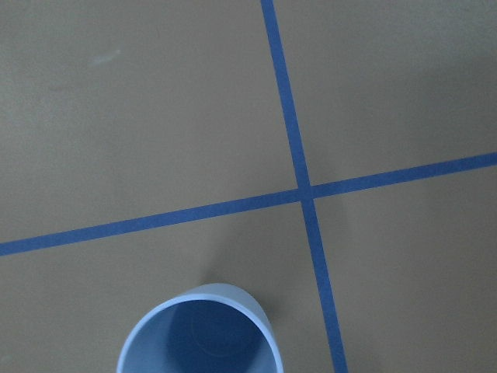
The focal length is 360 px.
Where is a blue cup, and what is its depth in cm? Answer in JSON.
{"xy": [213, 328], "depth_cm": 27.2}
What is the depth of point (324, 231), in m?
0.278
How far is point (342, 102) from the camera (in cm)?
28.8
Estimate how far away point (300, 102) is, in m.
0.289
